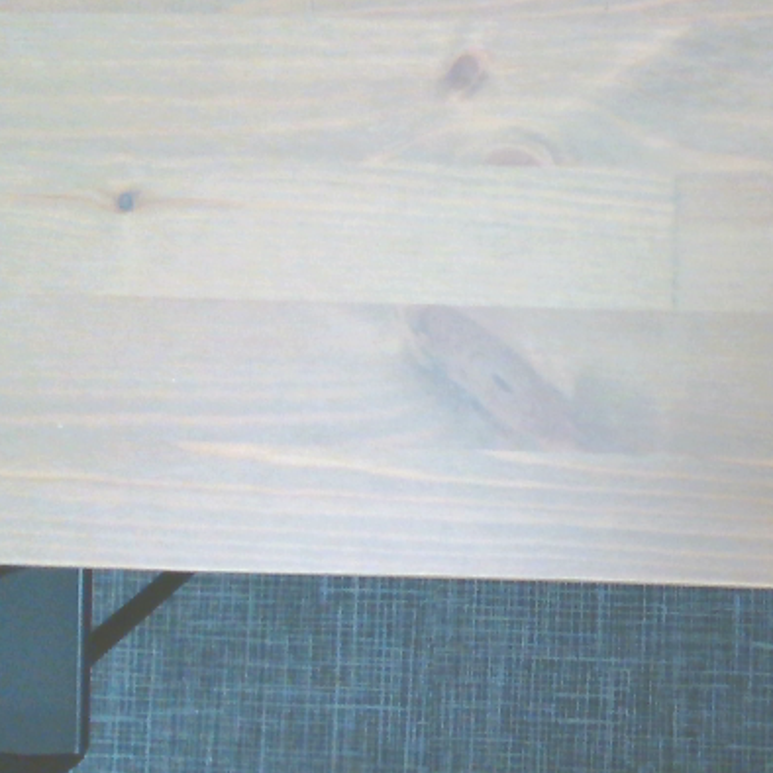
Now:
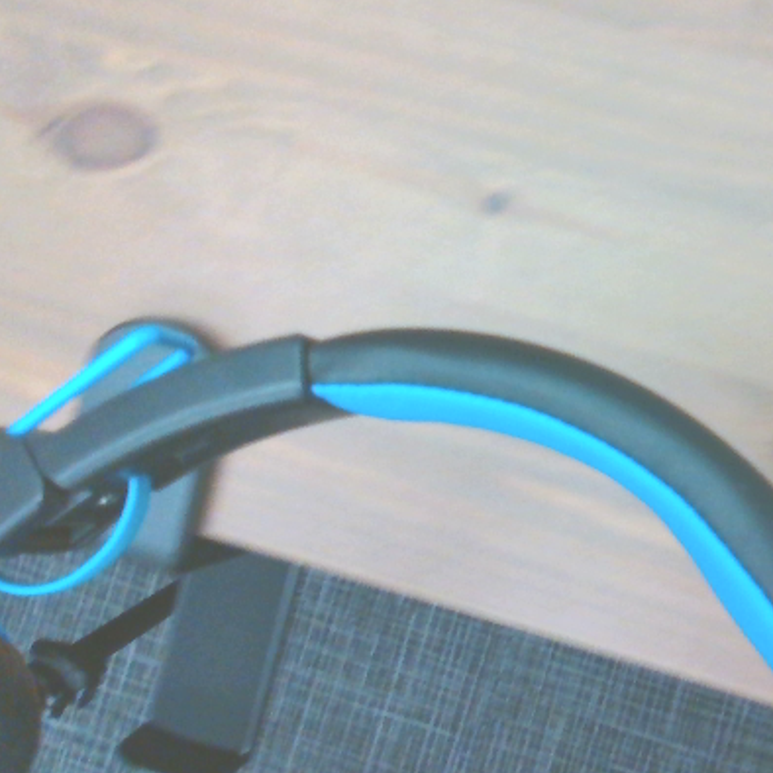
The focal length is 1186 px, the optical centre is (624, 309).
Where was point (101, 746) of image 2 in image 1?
out of view
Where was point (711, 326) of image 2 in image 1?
[331, 260]
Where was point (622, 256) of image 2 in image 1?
[243, 220]
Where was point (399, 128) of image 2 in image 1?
[26, 161]
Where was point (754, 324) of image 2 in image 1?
[367, 249]
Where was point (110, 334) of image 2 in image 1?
out of view
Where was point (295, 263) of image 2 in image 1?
out of view
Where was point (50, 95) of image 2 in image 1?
out of view
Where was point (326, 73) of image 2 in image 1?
out of view
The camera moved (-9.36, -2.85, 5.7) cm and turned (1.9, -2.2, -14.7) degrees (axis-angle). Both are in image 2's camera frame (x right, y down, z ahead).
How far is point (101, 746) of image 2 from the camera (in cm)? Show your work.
Match in image 1: out of view, so can't triangulate
Depth ≈ 104.0 cm
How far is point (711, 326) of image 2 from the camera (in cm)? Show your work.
Match in image 1: (331, 260)
Lens distortion: small
With the camera's turn undone = (331, 260) rotated by (-1.9, 2.2, 14.7) degrees = (396, 233)
Parallax in x = 396 − 711 = -315 px
Pixels from centre = 396 − 624 = -228 px
Depth = (focal length × move right − pixels from centre × move ahead) / parallax = (1186 × (-9.36) − (-228) × 5.7) / (-315) = (-11100.96 − (-1299.6)) / (-315) = -9801.36 / (-315) = 31.1 cm
